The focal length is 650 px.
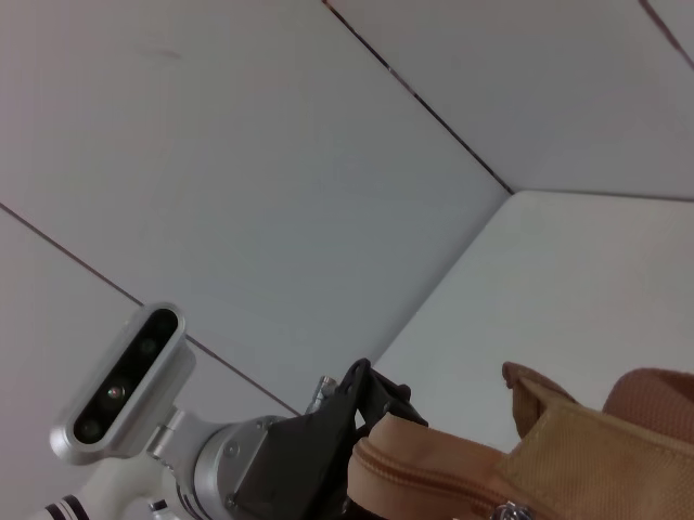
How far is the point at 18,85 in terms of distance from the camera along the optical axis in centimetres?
67.2

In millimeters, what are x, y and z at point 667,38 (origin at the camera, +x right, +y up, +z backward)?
(206, 147, -436)

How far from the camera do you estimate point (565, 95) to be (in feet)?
1.91

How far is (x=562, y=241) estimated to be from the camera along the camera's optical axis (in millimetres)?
694

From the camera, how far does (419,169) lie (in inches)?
32.60

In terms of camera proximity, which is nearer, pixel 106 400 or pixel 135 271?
pixel 106 400

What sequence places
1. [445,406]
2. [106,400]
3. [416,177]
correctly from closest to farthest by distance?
[106,400] → [445,406] → [416,177]

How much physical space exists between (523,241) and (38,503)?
622mm

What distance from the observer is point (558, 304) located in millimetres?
629

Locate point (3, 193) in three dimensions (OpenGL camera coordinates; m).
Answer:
(-0.361, 0.070, -0.684)

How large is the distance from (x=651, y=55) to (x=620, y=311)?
8.31 inches

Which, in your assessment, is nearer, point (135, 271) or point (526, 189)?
point (135, 271)

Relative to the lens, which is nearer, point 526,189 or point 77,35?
point 77,35

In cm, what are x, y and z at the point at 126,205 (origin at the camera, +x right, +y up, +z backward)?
(-25.0, 6.2, -72.4)

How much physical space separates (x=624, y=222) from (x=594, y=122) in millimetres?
109

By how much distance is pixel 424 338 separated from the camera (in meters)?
0.78

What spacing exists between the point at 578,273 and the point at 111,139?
0.50 metres

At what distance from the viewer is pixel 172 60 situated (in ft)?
2.35

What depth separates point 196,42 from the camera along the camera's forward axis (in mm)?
722

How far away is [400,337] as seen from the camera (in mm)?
819

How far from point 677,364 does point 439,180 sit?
41.8cm

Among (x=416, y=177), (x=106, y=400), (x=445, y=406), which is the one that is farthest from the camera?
(x=416, y=177)

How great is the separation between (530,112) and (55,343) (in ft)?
1.83
